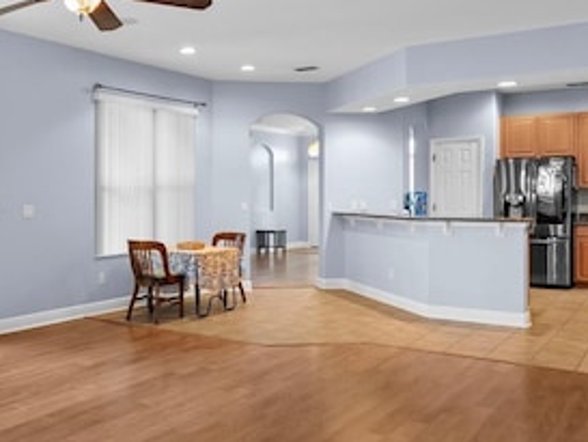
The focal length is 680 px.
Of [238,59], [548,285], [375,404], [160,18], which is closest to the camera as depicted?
[375,404]

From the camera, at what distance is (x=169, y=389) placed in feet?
14.9

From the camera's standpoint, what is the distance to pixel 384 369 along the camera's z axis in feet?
17.3

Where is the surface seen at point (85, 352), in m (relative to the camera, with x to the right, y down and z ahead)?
(-1.75, 1.10, 5.47)

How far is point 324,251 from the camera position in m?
9.60

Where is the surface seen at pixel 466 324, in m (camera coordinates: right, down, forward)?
(1.62, 1.00, 7.11)

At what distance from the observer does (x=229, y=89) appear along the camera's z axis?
9175mm

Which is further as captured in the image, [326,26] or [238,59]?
[238,59]

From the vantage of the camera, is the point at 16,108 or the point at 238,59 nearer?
the point at 16,108

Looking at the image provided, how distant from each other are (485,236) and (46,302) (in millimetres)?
4427

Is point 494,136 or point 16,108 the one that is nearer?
point 16,108

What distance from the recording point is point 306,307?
795 centimetres

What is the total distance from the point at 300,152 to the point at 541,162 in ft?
22.7

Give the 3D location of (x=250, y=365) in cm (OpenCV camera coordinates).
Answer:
(-36, 111, 527)

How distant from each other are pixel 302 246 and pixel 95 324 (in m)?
9.47

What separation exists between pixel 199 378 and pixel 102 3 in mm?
2724

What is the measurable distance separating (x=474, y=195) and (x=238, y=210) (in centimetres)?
342

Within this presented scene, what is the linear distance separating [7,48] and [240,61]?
279cm

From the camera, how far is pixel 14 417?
12.6 ft

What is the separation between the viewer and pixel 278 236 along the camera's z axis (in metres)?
14.5

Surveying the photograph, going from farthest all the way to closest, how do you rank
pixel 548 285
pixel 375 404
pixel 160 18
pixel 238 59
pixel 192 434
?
pixel 548 285
pixel 238 59
pixel 160 18
pixel 375 404
pixel 192 434

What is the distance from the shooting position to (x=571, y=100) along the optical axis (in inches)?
394

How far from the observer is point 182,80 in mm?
8454
